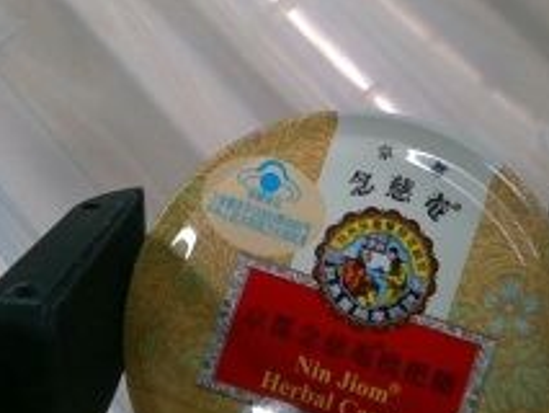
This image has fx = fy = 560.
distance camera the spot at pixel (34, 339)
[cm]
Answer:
6.3 centimetres.
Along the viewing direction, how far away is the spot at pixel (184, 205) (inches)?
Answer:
2.9 inches.
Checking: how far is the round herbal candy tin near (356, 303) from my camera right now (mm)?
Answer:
72 millimetres.
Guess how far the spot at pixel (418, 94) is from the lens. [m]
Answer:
0.223 metres.
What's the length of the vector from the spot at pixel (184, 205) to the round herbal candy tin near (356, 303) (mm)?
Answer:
26 millimetres.
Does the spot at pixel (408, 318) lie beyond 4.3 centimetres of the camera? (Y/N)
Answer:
Y.
